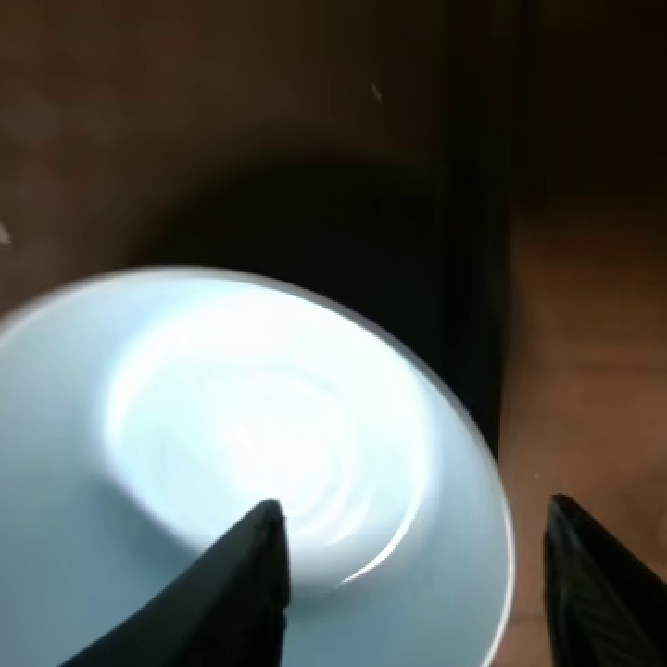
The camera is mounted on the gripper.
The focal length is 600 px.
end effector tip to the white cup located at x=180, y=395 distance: 8 cm
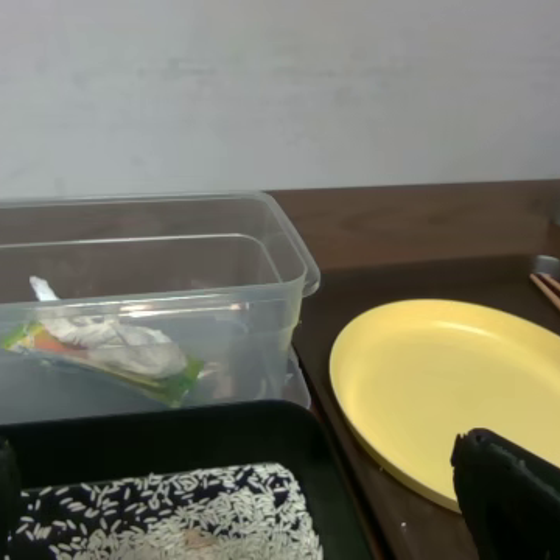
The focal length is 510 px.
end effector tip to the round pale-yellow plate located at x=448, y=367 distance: 30 cm
